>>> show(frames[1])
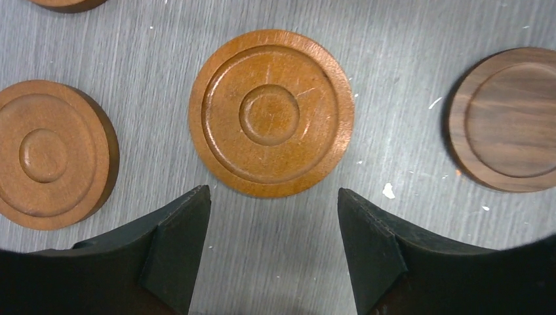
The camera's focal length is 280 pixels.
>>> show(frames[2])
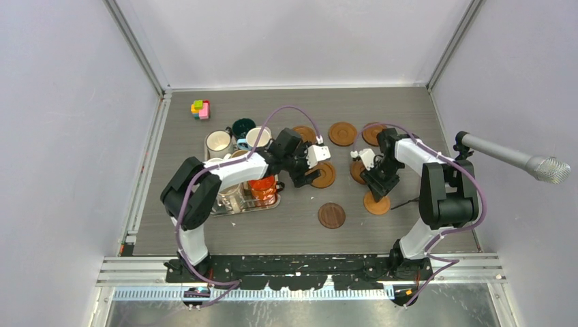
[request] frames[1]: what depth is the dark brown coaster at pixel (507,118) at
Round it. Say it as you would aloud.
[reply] Seventeen centimetres
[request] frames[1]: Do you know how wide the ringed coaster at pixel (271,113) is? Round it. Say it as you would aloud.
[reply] Eleven centimetres
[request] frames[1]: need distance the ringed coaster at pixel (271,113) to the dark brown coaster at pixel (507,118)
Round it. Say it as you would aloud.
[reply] Fifteen centimetres
